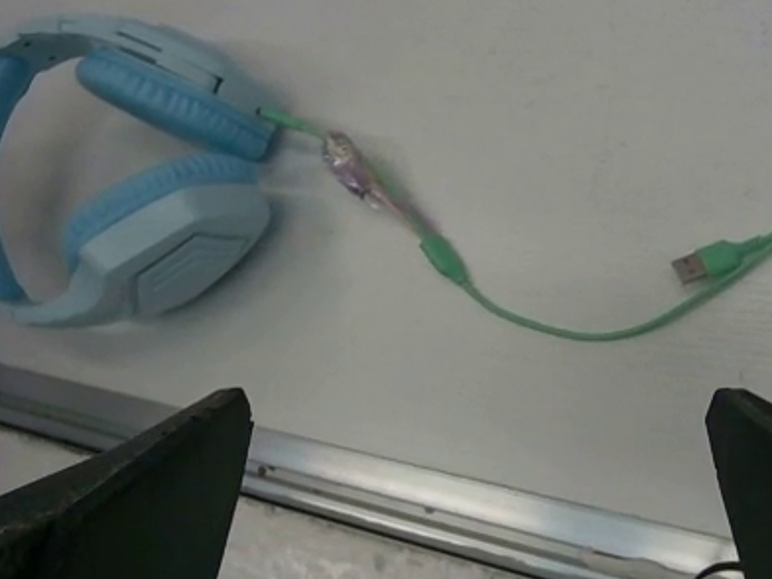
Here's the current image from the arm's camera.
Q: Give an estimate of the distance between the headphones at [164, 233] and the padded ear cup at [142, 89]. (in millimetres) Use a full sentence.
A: The estimated distance from the padded ear cup at [142, 89] to the headphones at [164, 233] is 85 mm.
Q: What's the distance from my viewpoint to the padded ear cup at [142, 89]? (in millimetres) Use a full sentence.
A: The camera is separated from the padded ear cup at [142, 89] by 409 mm.
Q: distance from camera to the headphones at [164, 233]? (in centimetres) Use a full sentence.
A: Seen from the camera, the headphones at [164, 233] lies at a depth of 38.5 cm.
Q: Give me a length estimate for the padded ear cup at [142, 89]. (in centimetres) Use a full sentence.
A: In the real world, the longest dimension of the padded ear cup at [142, 89] is about 10.8 cm.
